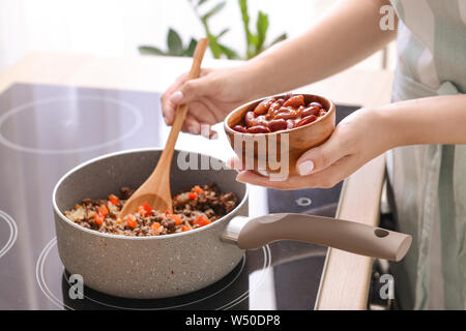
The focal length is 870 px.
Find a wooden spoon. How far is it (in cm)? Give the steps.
Location: (161, 173)
Edges: (121, 218), (206, 38)
Apparent size = √((206 - 121)² + (218 - 38)²) = 199 px
Real size ≈ 22.8 cm
Depth = focal length · real size / apparent size = 870 · 22.8 / 199 = 99.7 cm
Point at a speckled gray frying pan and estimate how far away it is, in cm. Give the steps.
Location: (193, 245)
Edges: (56, 227), (410, 242)
Apparent size = √((410 - 56)² + (242 - 227)²) = 354 px
Real size ≈ 35.1 cm
Depth = focal length · real size / apparent size = 870 · 35.1 / 354 = 86.3 cm
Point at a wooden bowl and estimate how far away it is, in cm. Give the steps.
Location: (281, 142)
Edges: (235, 151), (335, 124)
Apparent size = √((335 - 235)² + (151 - 124)²) = 104 px
Real size ≈ 9.9 cm
Depth = focal length · real size / apparent size = 870 · 9.9 / 104 = 82.8 cm
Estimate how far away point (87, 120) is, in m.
1.298
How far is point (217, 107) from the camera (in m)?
1.124
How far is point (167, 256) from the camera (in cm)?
84.3
